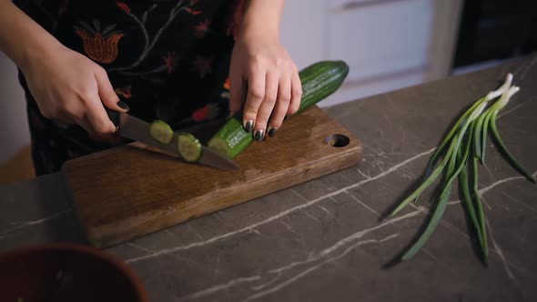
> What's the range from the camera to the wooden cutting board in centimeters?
roughly 80.7cm
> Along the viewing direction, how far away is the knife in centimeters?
roughly 83.8cm
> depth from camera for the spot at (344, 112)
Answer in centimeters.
roughly 99.5cm
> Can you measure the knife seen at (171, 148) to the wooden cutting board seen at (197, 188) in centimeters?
roughly 6.2cm
